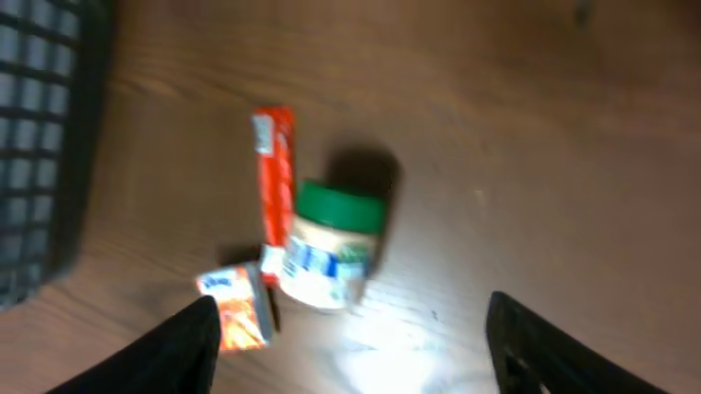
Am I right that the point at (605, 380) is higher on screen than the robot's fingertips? no
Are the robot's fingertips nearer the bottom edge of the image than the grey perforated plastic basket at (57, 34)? yes
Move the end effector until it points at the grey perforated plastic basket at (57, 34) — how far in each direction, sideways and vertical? 26.3 cm to the left, 7.2 cm up
